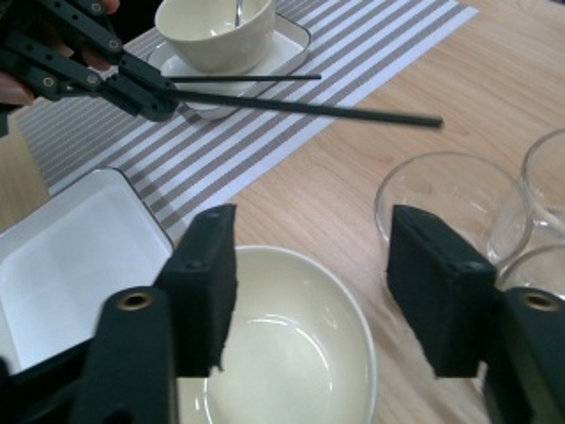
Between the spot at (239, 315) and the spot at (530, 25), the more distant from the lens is the spot at (530, 25).
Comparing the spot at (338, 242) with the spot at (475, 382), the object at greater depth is the spot at (338, 242).
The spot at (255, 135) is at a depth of 14.2 inches.
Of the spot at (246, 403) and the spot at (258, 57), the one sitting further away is the spot at (258, 57).
